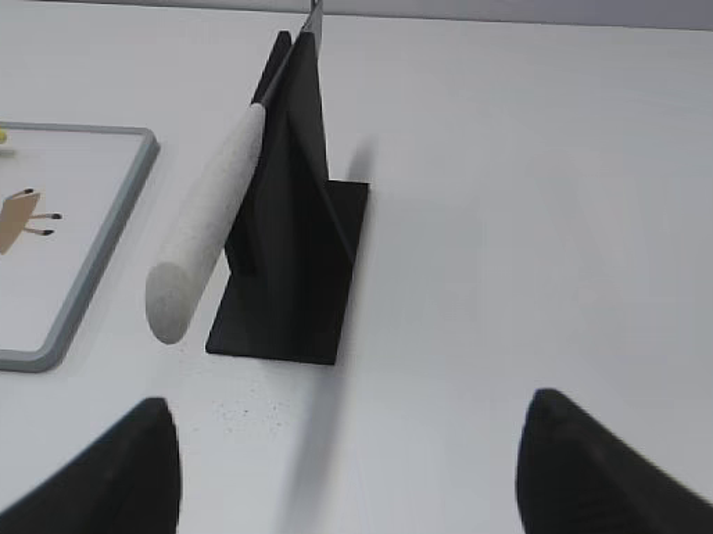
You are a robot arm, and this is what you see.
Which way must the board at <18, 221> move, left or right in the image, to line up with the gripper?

right

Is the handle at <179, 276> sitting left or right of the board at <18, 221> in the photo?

right

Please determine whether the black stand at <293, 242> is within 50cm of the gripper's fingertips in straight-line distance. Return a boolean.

true

